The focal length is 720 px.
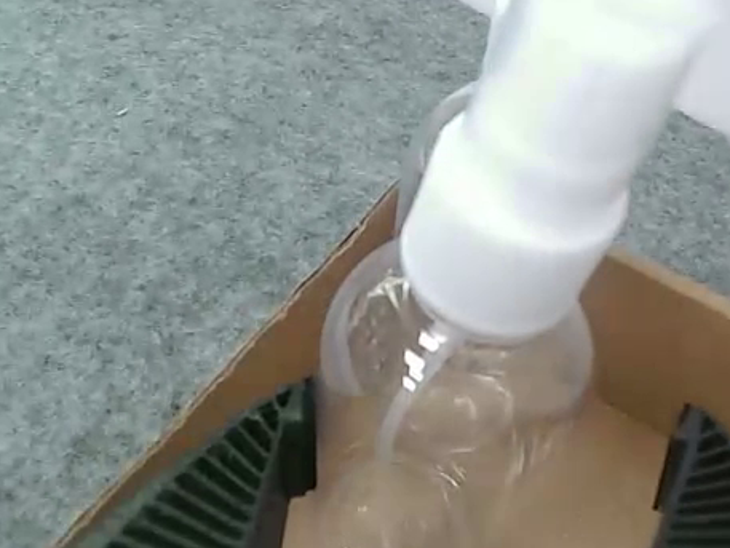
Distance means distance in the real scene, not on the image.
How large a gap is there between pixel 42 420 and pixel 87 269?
0.054m

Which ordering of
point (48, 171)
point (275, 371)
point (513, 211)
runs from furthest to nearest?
1. point (48, 171)
2. point (275, 371)
3. point (513, 211)

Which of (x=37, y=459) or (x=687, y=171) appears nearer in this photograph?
(x=37, y=459)

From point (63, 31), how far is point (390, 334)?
0.893 feet

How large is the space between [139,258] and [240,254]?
0.032 meters

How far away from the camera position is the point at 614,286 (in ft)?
0.618

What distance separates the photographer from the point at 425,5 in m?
0.367

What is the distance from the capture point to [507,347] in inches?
4.24

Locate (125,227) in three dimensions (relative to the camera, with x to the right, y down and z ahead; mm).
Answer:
(-82, -16, 249)

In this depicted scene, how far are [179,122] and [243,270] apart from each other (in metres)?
0.079

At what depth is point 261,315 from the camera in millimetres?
234

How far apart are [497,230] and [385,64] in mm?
256

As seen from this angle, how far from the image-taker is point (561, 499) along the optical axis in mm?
202

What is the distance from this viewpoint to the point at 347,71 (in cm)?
32.3

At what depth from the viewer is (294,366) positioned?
0.195 metres

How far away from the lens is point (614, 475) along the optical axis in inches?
8.18

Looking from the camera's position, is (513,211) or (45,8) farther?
(45,8)

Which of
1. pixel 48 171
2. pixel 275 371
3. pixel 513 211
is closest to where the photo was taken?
pixel 513 211

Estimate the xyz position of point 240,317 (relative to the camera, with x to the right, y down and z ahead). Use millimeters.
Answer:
(-40, 14, 232)

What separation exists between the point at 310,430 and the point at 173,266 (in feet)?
0.451

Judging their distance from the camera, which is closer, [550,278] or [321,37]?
[550,278]

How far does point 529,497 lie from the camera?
20.2 centimetres

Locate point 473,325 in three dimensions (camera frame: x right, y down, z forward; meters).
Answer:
(0.015, 0.007, 0.101)
